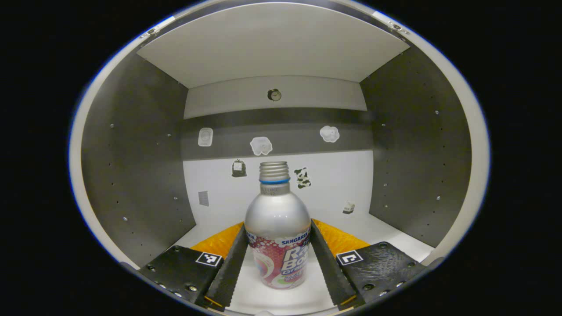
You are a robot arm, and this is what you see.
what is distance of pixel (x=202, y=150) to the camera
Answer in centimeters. 28.3
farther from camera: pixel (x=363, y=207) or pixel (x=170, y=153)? pixel (x=363, y=207)
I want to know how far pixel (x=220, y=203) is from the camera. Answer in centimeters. 29.1
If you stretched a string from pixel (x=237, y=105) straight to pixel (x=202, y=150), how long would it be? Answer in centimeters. 14.0
